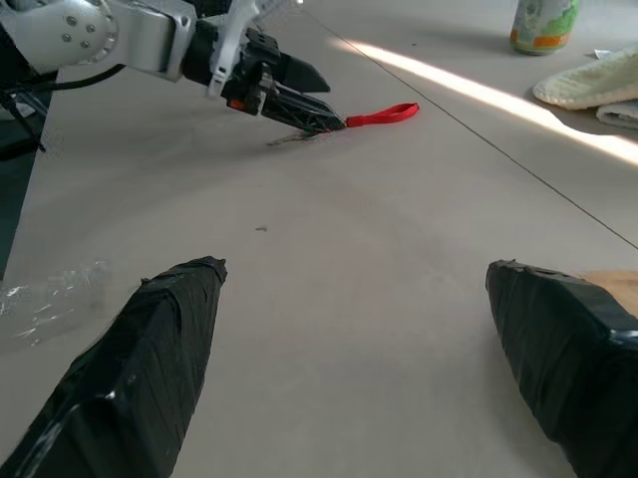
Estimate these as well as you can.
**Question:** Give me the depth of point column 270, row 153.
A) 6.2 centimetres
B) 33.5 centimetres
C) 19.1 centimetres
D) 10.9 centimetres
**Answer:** B

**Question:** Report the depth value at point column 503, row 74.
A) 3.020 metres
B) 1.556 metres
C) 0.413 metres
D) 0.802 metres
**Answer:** C

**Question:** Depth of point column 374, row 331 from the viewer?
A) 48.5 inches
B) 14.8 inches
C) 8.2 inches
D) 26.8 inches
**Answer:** C

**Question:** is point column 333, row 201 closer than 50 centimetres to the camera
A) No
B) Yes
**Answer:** B

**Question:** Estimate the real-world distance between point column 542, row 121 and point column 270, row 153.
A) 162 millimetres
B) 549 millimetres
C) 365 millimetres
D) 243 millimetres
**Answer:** D

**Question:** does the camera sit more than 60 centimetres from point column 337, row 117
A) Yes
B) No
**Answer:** B

